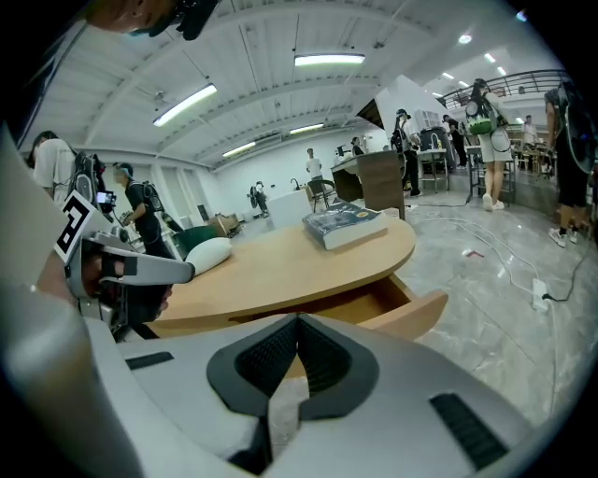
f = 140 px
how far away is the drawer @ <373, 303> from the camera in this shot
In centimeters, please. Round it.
~25 centimeters
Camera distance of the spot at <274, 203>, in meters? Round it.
~2.37 meters
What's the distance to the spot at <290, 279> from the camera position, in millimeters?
~266 millimeters
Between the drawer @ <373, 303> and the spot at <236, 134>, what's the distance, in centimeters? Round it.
~507 centimeters
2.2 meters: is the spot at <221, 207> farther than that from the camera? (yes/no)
yes
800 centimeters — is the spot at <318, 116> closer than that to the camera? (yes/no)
yes
